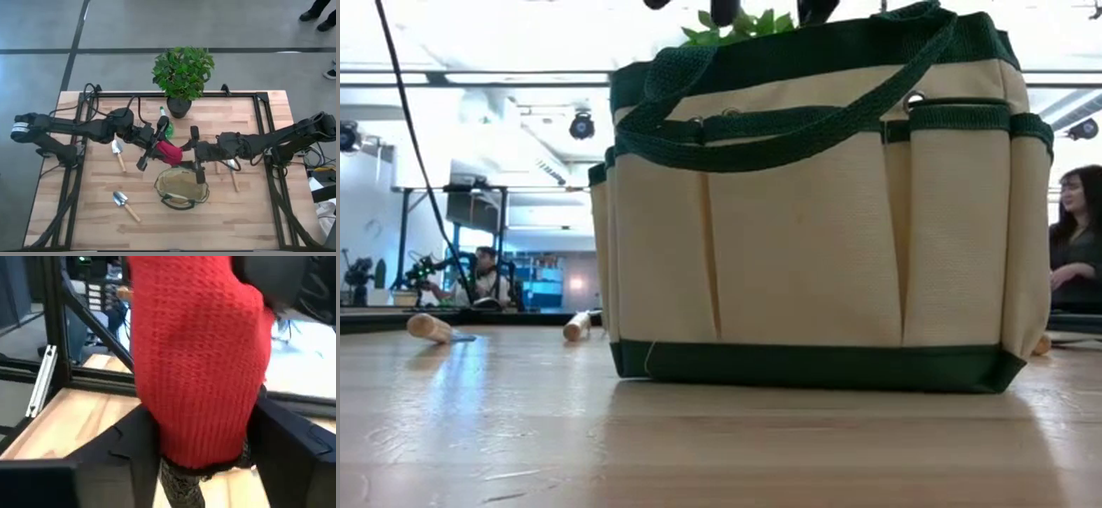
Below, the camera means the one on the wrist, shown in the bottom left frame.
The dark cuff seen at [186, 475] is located 3 centimeters from the end effector's fingertips.
